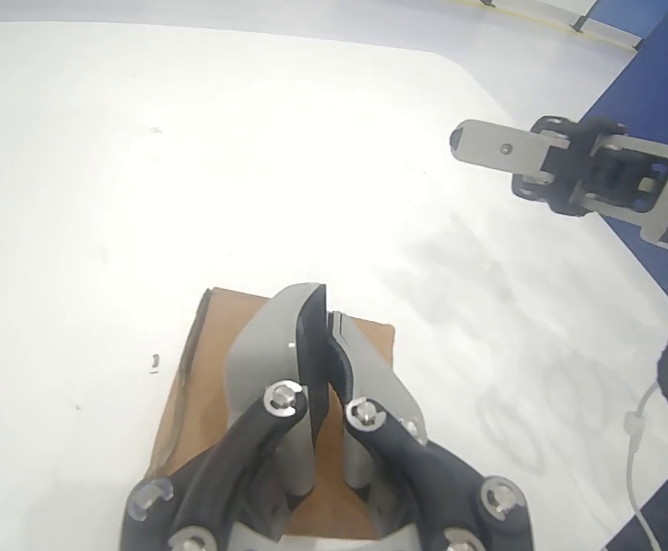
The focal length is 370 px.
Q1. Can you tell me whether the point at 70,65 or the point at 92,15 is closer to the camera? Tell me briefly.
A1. The point at 70,65 is closer to the camera.

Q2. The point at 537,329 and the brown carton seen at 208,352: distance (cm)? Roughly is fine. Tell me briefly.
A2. It comes to 27 centimeters.

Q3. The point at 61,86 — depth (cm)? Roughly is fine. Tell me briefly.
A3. Roughly 31 centimeters from the viewpoint.

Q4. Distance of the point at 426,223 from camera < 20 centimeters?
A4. no

